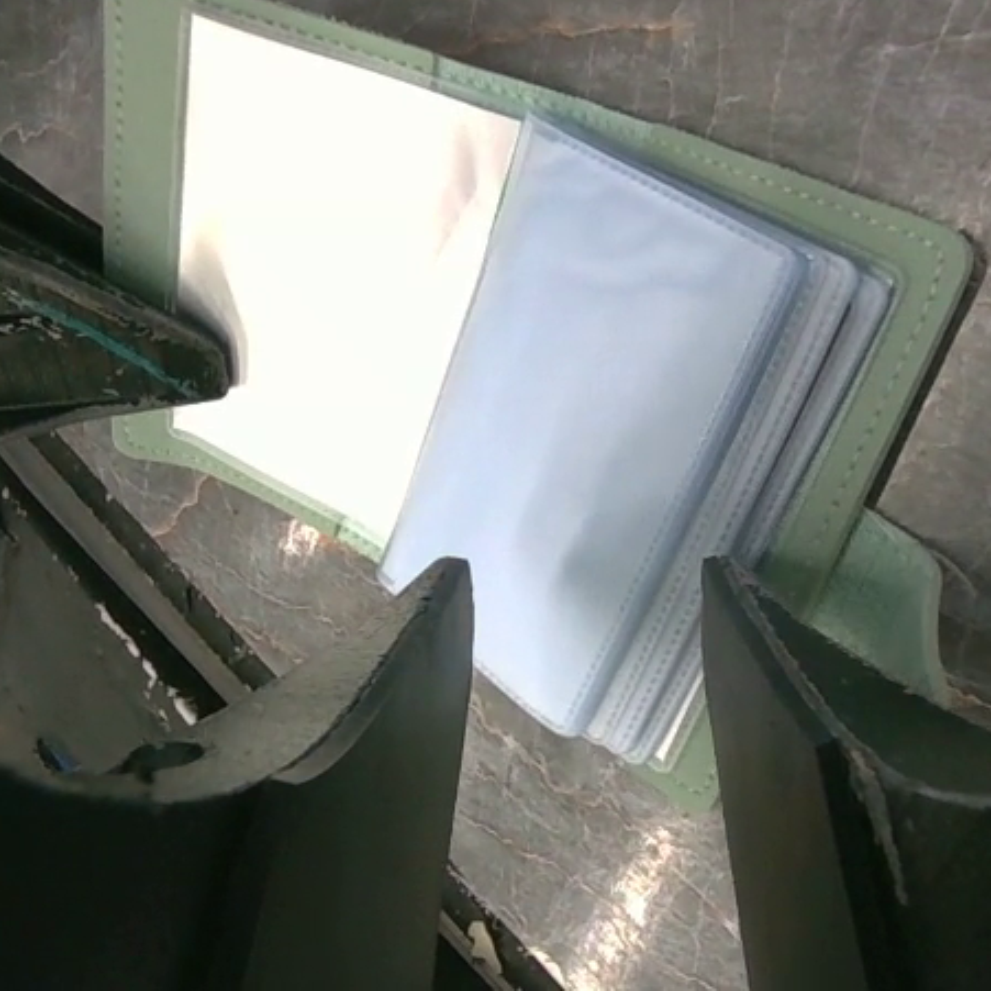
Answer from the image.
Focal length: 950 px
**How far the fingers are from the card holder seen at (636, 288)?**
Something like 1.8 inches.

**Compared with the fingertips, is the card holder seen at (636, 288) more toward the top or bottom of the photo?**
The card holder seen at (636, 288) is closer to the top edge than the fingertips.

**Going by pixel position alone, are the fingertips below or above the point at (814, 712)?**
The fingertips appear above the point at (814, 712) in the picture.

